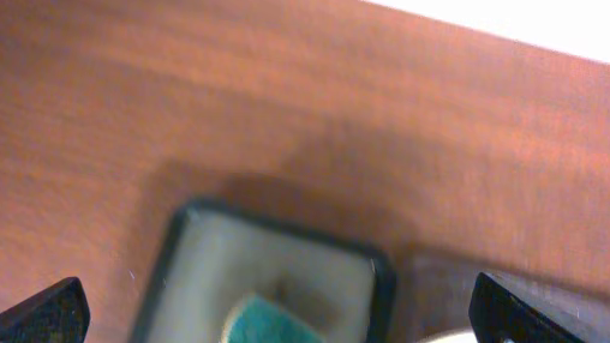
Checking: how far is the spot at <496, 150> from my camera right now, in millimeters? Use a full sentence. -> Measured from the camera, the spot at <496, 150> is 410 mm away.
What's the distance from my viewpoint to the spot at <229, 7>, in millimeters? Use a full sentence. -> The spot at <229, 7> is at a depth of 412 mm.
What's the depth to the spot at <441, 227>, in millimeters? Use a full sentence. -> The camera is separated from the spot at <441, 227> by 379 mm.
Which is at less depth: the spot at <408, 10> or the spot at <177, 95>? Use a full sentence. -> From the camera's viewpoint, the closer of the spot at <408, 10> and the spot at <177, 95> is the spot at <177, 95>.
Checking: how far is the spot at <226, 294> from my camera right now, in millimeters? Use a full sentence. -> From the lens, the spot at <226, 294> is about 330 mm away.
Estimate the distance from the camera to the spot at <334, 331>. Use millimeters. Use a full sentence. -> From the viewpoint of this photo, the spot at <334, 331> is 336 mm away.
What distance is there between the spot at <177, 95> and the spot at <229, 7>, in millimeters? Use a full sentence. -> A straight line from the spot at <177, 95> to the spot at <229, 7> would be 117 mm long.
